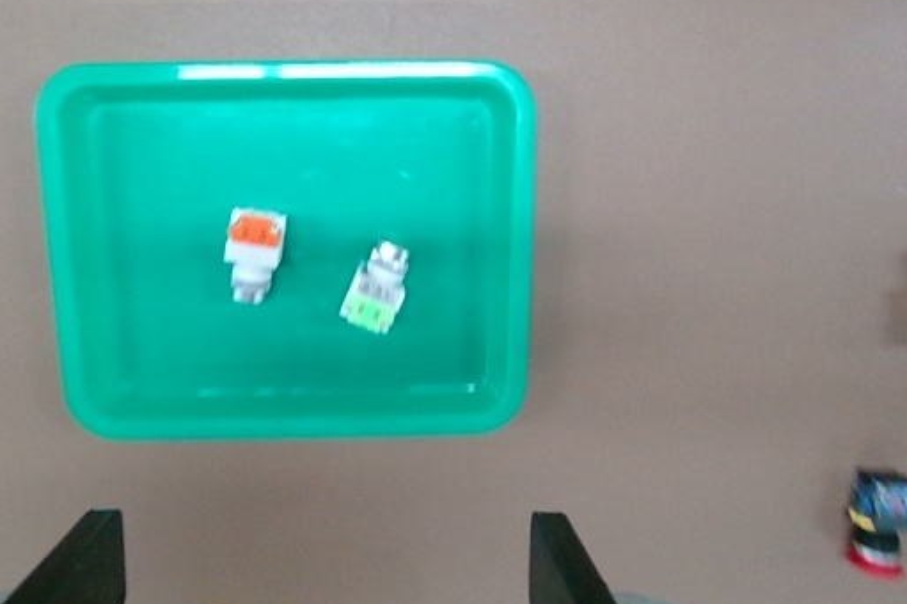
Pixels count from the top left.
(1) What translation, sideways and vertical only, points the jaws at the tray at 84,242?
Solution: Left by 19.3 centimeters, up by 5.1 centimeters.
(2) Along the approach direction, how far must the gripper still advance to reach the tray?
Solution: About 32.3 centimeters.
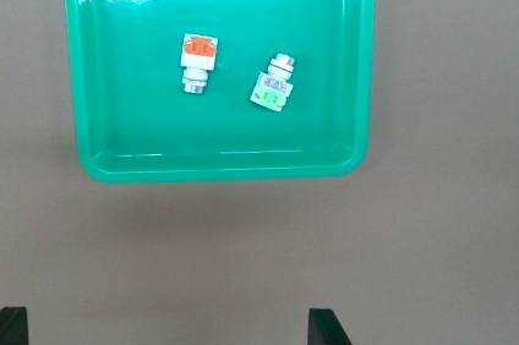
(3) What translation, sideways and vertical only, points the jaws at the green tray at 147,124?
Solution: Left by 5.2 centimeters, up by 4.6 centimeters.
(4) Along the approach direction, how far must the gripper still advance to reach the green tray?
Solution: About 40.5 centimeters.
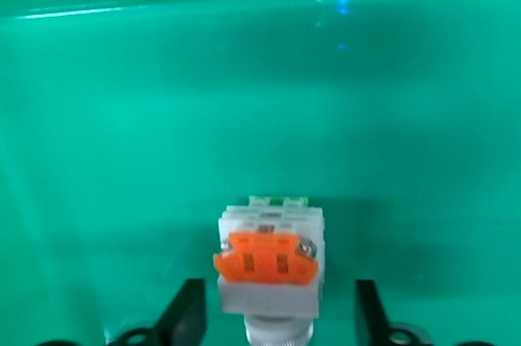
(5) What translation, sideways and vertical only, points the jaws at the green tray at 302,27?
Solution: Right by 0.9 centimeters, up by 10.4 centimeters.
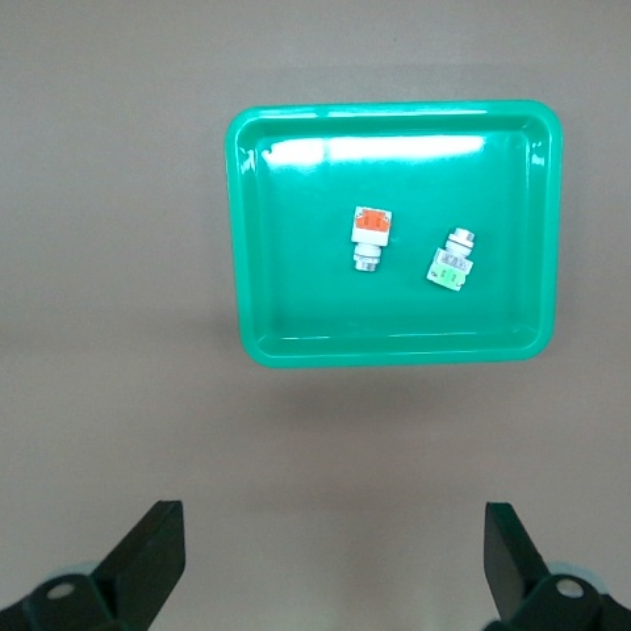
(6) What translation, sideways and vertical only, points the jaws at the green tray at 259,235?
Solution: Left by 10.5 centimeters, up by 11.9 centimeters.
